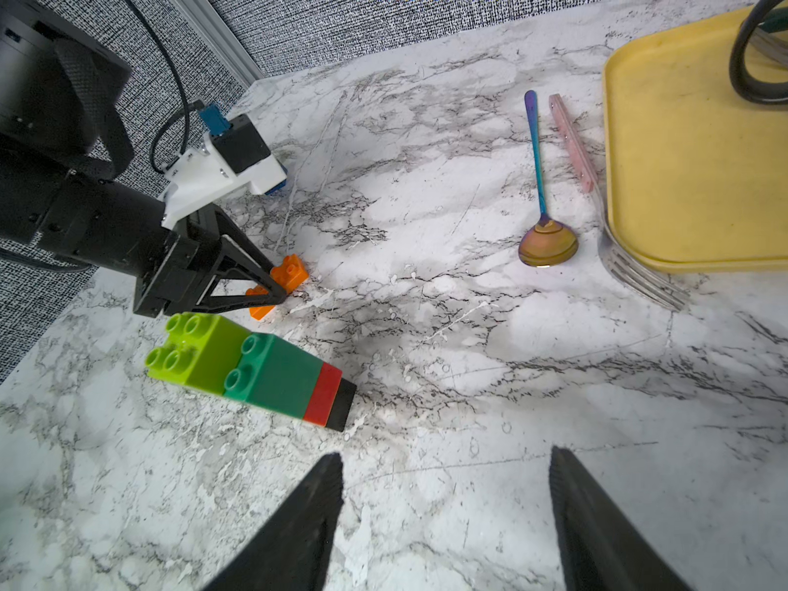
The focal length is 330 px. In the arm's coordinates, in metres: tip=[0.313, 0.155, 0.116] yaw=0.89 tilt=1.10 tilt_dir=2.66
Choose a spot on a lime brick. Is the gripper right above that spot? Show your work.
Lime brick: pixel (200, 353)
Spot straight below the gripper: (517, 501)
Error right in the picture ≈ -0.116 m
Error up in the picture ≈ 0.048 m
Picture right, in the arm's axes = (cos(yaw), sin(yaw)) = (cos(0.89), sin(0.89)) = (0.629, 0.777)
Picture up, in the arm's axes = (-sin(yaw), cos(yaw)) = (-0.777, 0.629)
Move = error right * picture right + error up * picture up = -0.116 * (0.629, 0.777) + 0.048 * (-0.777, 0.629) = (-0.110, -0.060) m
Target = tip + move = (0.313, 0.155) + (-0.110, -0.060) = (0.203, 0.095) m
Distance to move = sqrt((-0.110)^2 + (-0.060)^2) = 0.125 m
Lined up (within 0.02 m)? 0.125 >= 0.02, so no
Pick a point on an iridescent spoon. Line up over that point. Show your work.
Iridescent spoon: pixel (548, 245)
Spot straight below the gripper: (517, 501)
Error right in the picture ≈ 0.041 m
Error up in the picture ≈ 0.139 m
Picture right, in the arm's axes = (cos(yaw), sin(yaw)) = (cos(0.89), sin(0.89)) = (0.629, 0.777)
Picture up, in the arm's axes = (-sin(yaw), cos(yaw)) = (-0.777, 0.629)
Move = error right * picture right + error up * picture up = 0.041 * (0.629, 0.777) + 0.139 * (-0.777, 0.629) = (-0.082, 0.119) m
Target = tip + move = (0.313, 0.155) + (-0.082, 0.119) = (0.231, 0.274) m
Distance to move = sqrt((-0.082)^2 + 0.119^2) = 0.145 m
Lined up already (within 0.02 m)? 0.145 >= 0.02, so no
